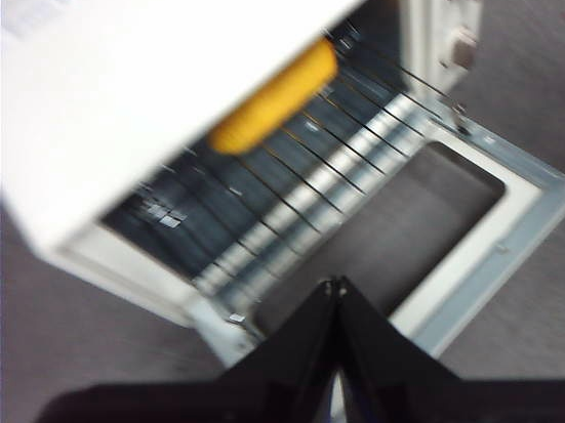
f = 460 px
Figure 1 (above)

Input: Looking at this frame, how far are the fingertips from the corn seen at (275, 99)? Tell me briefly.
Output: About 25.8 cm.
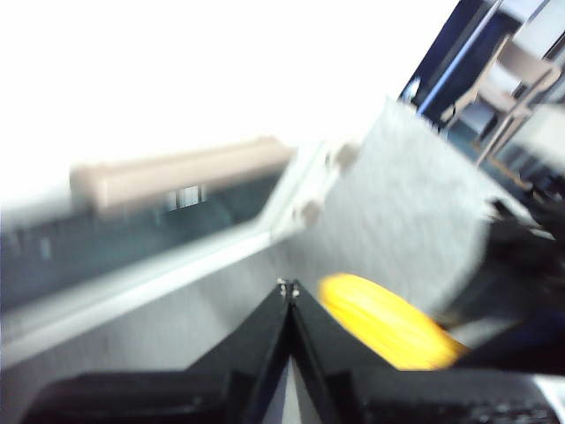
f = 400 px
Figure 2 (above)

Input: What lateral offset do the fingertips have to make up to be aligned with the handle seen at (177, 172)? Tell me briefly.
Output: It's 5.7 cm to the left.
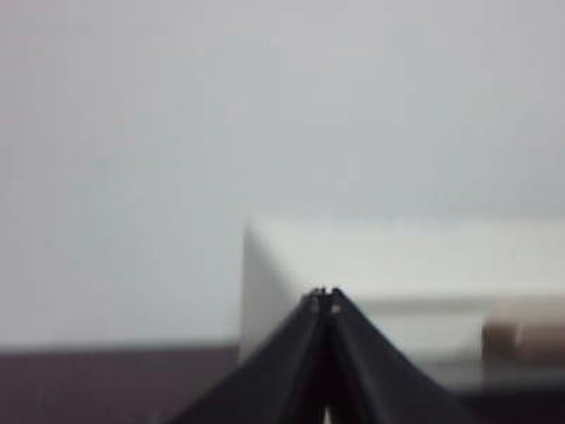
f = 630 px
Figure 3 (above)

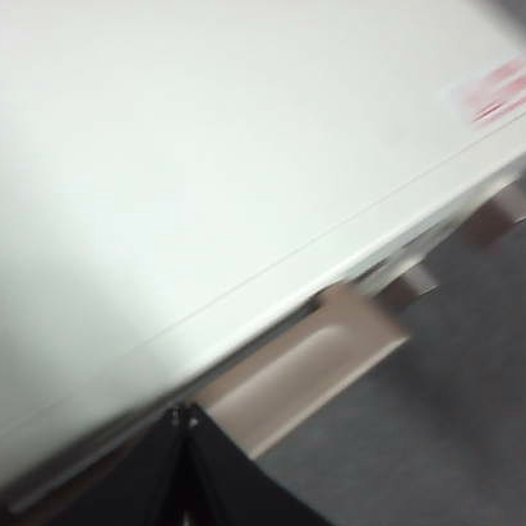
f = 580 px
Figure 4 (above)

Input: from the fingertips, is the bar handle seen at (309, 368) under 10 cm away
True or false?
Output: true
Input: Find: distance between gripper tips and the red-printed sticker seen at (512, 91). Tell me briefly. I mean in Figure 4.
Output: 18.5 cm in a straight line.
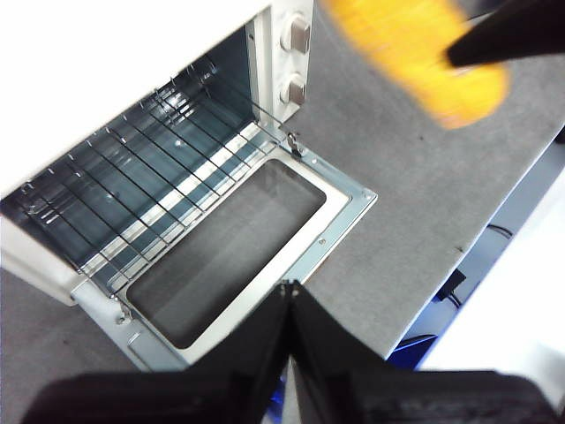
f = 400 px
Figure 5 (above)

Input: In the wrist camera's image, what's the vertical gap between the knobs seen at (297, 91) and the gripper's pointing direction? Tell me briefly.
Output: Around 4.0 cm up, I think.
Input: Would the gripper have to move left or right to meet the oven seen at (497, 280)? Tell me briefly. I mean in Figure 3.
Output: Going by the photo, right.
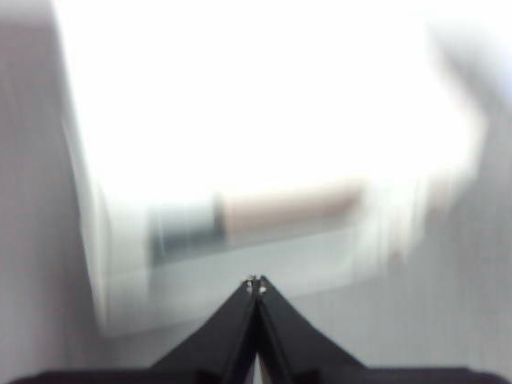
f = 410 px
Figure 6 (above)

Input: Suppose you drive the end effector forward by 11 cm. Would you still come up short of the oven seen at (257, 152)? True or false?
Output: true
